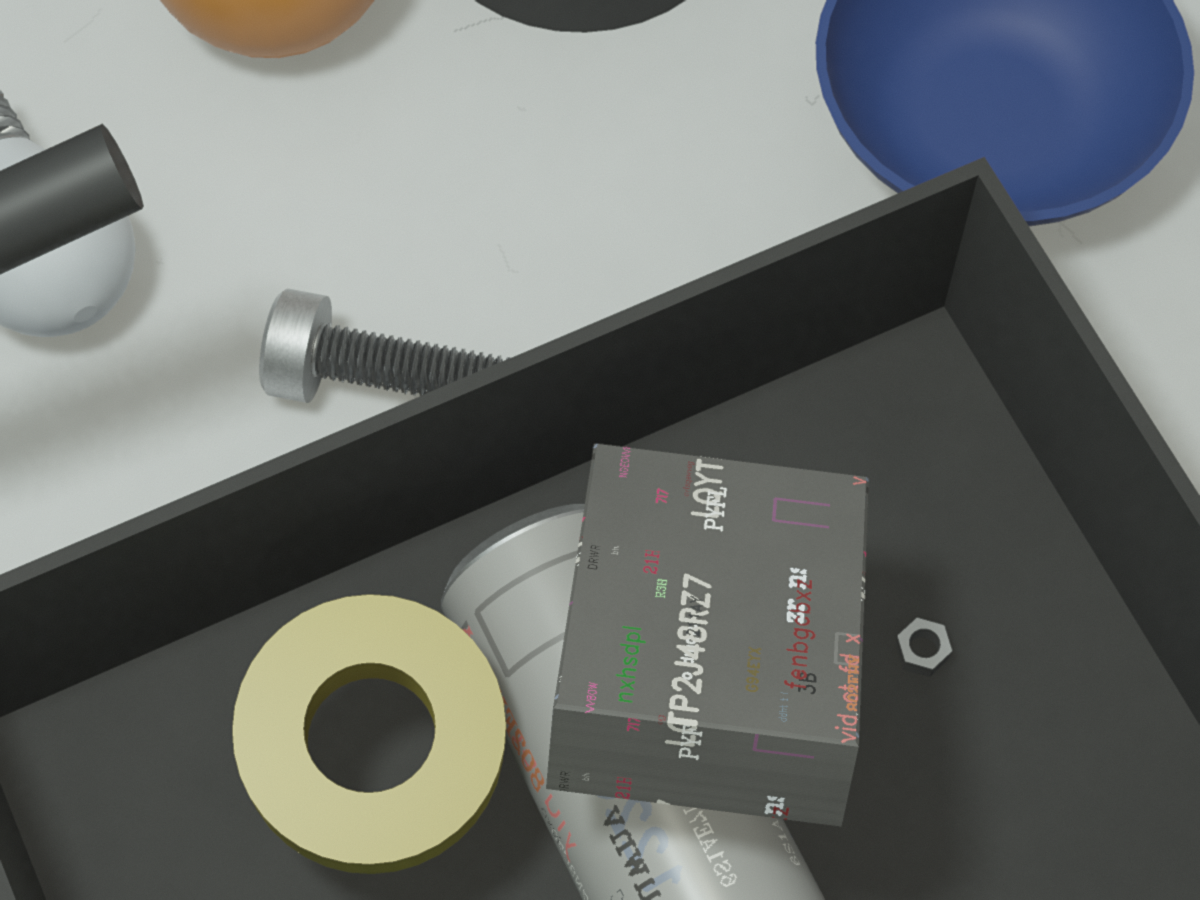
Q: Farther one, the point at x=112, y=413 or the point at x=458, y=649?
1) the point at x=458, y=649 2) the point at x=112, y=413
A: 2)
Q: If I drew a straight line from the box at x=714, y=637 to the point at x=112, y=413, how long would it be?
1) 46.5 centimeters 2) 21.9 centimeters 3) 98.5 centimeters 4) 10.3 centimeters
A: 2)
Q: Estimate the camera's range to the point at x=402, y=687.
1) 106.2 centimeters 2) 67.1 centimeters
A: 2)
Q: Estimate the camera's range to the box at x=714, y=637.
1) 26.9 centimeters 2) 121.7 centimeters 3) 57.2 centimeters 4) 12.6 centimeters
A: 3)
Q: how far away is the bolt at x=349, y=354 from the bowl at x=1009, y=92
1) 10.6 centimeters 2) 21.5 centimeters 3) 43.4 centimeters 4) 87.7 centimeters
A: 2)
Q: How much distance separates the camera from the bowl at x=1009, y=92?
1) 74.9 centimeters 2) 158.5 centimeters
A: 1)
